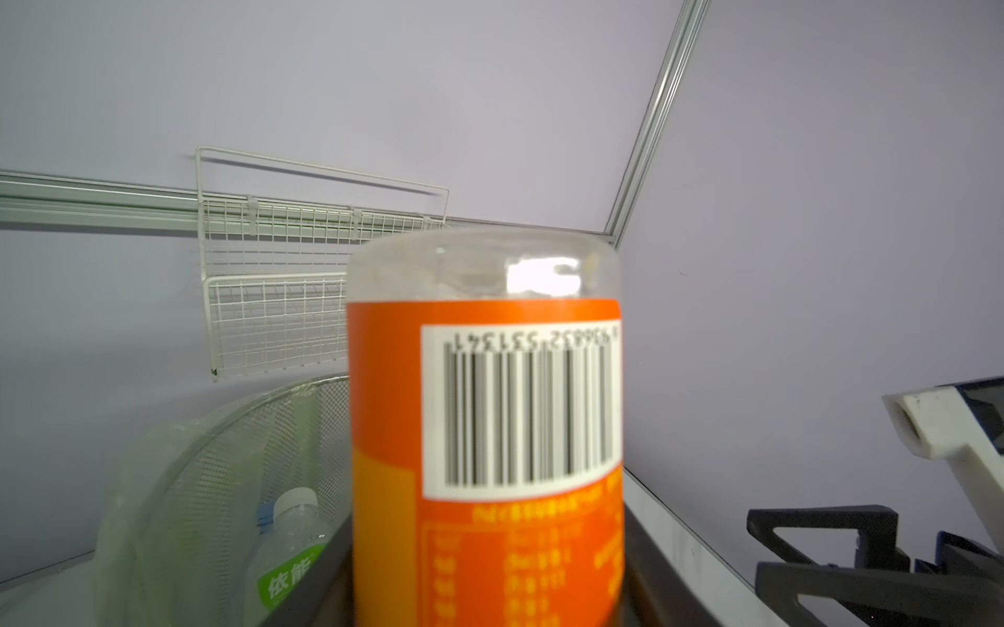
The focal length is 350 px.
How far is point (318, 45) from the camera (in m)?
0.340
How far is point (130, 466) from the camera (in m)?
0.207
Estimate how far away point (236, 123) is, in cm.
33.0
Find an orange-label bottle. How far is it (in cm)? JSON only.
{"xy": [489, 497], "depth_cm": 5.5}
